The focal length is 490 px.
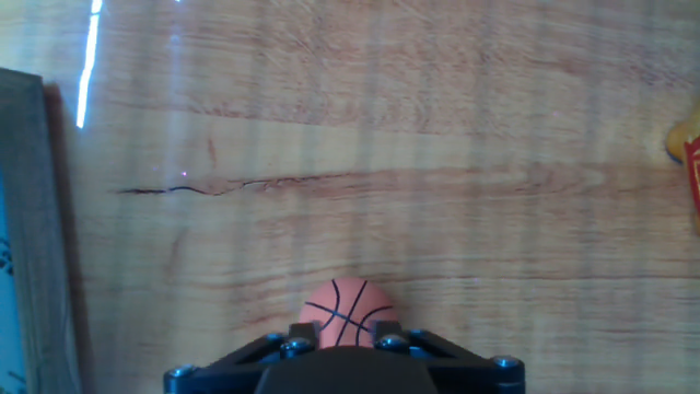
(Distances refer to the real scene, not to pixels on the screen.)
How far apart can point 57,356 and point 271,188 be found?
0.559ft

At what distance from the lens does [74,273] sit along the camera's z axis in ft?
1.09

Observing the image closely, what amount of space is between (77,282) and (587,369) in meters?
0.35

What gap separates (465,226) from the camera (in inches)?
13.71

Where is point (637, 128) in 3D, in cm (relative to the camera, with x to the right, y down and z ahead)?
(20.5, -4.6, 35.9)

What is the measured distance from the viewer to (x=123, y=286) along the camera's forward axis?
1.099 feet

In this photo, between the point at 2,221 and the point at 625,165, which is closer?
the point at 2,221

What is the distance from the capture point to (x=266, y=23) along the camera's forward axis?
0.35 meters

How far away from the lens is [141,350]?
13.08 inches

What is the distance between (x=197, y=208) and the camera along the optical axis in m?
0.34

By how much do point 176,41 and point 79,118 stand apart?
3.37 inches

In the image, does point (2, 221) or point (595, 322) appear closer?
point (2, 221)

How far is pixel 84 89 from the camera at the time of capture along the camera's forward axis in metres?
0.34

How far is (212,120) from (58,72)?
0.11 metres

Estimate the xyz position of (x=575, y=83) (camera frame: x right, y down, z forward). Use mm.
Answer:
(162, -79, 360)

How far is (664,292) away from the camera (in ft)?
1.15

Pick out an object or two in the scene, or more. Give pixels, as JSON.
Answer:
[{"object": "basketball", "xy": [345, 304]}]
